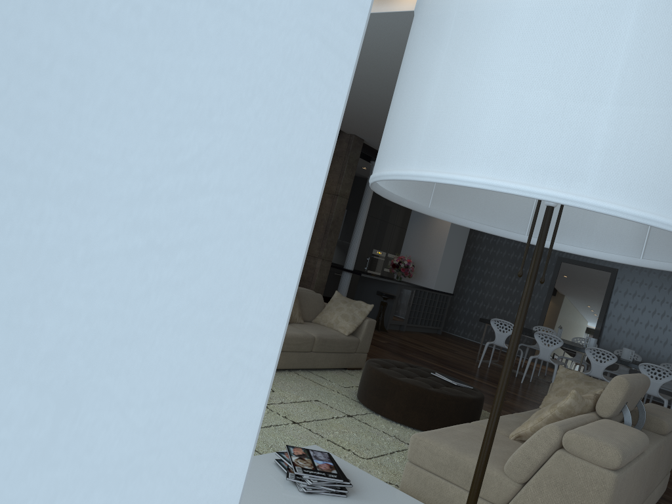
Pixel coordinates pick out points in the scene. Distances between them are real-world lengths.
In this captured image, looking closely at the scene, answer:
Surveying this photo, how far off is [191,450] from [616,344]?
12.7m

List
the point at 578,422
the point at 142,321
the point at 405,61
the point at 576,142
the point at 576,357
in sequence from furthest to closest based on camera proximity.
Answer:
the point at 576,357, the point at 578,422, the point at 405,61, the point at 576,142, the point at 142,321

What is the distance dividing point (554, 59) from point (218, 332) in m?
0.72

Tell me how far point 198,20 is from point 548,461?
2.91 m

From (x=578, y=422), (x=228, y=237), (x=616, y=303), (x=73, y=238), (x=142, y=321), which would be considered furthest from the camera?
(x=616, y=303)

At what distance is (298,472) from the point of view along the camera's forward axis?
2.48 metres

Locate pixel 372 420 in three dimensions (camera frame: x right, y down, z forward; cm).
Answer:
(28, 130, 449)

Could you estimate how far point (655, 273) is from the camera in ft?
37.0

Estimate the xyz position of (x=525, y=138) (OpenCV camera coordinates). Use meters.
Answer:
(0.26, -0.16, 0.81)

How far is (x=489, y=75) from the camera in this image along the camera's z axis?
85cm

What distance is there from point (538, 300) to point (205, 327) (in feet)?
43.0

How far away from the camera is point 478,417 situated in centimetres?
474

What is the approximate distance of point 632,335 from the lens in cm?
1136

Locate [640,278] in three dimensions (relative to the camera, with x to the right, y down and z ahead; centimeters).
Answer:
(598, 52, 1144)

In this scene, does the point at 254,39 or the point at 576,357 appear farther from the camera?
the point at 576,357

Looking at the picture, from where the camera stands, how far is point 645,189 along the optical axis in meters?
0.77

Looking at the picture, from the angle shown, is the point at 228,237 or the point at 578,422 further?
the point at 578,422

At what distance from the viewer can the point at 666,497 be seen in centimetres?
457

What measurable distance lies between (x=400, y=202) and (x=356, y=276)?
12.4 m

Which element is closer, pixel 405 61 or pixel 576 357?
pixel 405 61

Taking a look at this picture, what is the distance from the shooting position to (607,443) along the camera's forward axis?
8.55ft

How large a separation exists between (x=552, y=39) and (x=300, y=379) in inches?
183

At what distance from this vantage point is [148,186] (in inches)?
8.2
